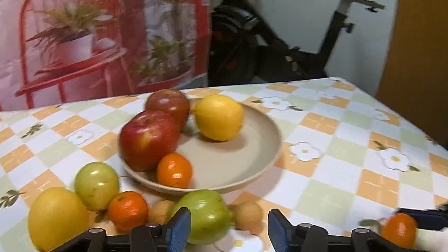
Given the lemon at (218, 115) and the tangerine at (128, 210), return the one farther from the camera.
the lemon

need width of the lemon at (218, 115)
2.4 inches

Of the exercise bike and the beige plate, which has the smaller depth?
the beige plate

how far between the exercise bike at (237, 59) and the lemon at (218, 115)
43.9 inches

